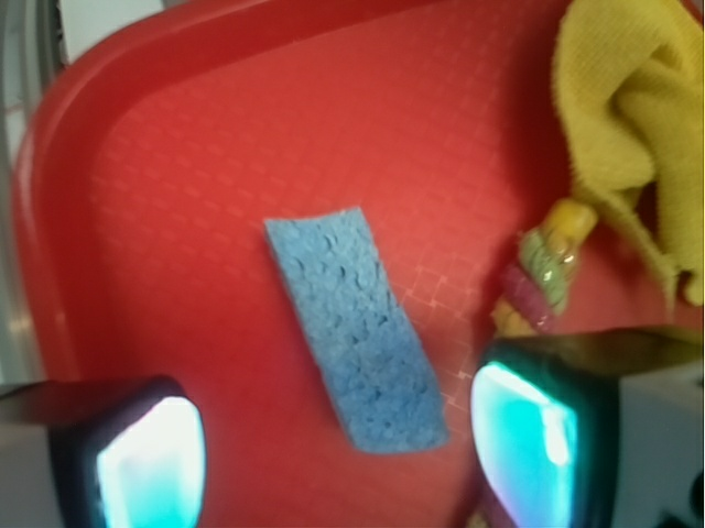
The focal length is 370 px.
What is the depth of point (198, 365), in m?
0.104
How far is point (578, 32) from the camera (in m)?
0.102
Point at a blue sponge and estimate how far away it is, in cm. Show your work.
Position in the image: (360, 336)
Edge pixels: (313, 219), (409, 451)
Apparent size = √((409 - 313)² + (451 - 219)²) = 251 px
True size ≈ 6.6 cm
Depth = focal length × true size / apparent size = 370 × 6.6 / 251 = 9.7 cm
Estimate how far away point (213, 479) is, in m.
0.099
